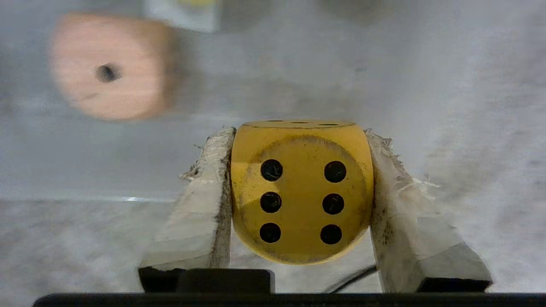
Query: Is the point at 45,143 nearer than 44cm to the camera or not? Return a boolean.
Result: True
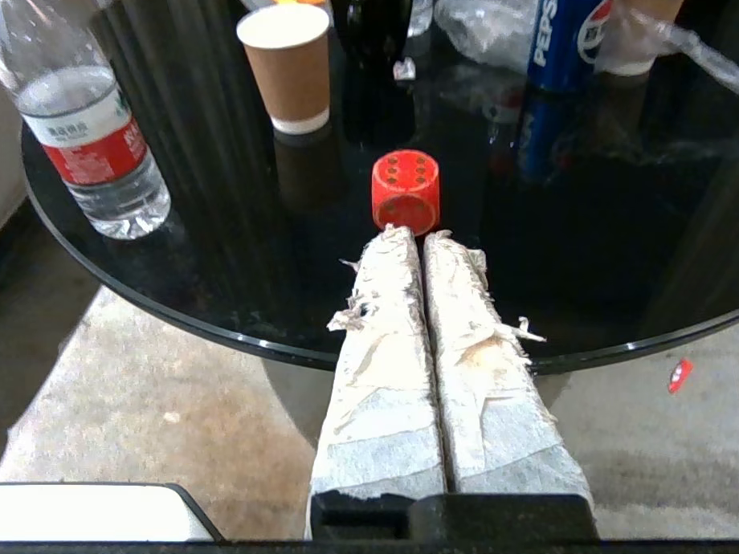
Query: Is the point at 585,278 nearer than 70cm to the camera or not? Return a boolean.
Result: True
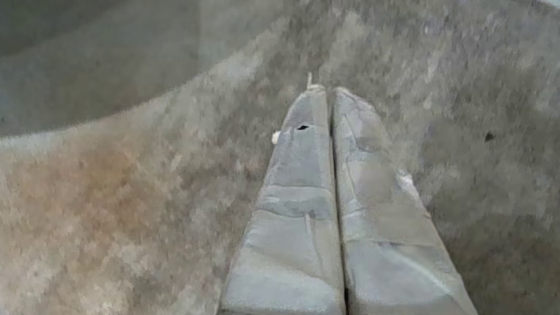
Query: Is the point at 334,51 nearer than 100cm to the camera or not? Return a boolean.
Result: True
